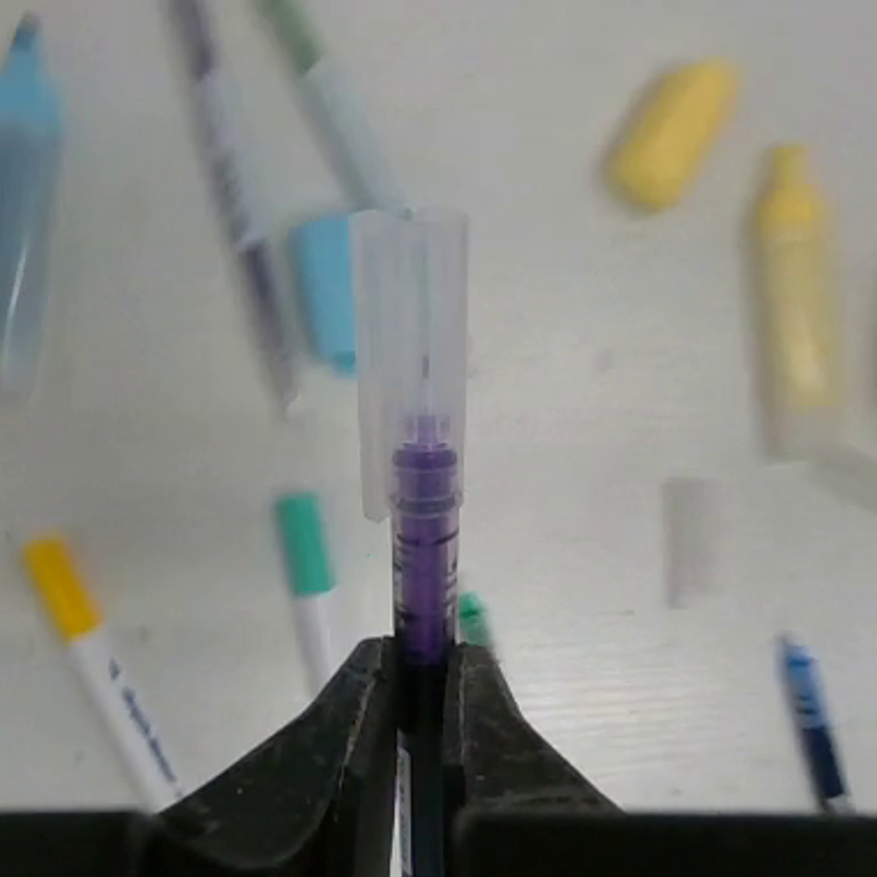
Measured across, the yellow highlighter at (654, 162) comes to 0.025 meters.
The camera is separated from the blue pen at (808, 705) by 0.320 meters.
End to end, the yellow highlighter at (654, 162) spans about 0.048 meters.
